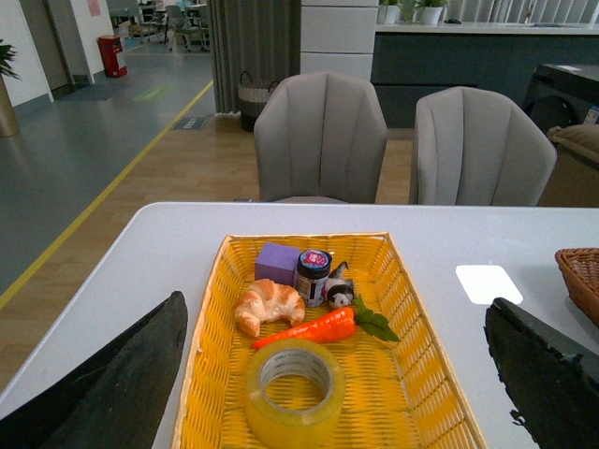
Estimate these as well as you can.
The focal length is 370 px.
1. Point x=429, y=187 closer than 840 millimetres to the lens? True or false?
False.
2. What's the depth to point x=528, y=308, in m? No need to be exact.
0.58 metres.
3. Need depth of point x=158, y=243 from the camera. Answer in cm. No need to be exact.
73 centimetres.
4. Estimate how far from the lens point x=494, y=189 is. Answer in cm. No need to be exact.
127 centimetres.
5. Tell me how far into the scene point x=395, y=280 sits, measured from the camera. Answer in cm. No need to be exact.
55 centimetres.
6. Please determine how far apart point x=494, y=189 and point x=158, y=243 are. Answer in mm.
1105 millimetres.
